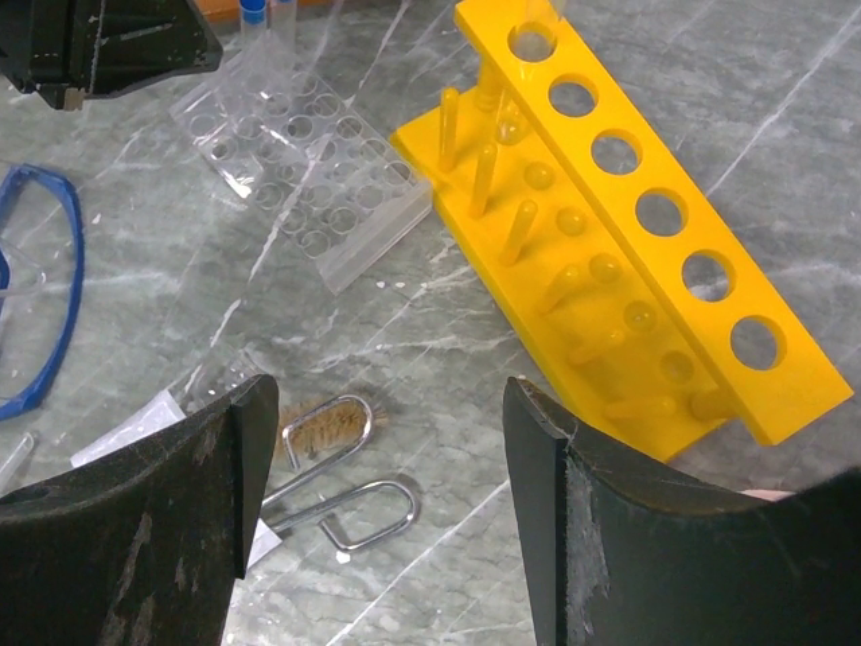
Q: Left/right offset of the tan brush seen at <327, 431> with respect to the end effector?
a. left 1.5 inches
b. right 1.5 inches
A: a
Q: How far does the TCP still need to travel forward to reach the level of the tan brush seen at <327, 431>?
a. 2.8 inches
b. 6.0 inches
A: a
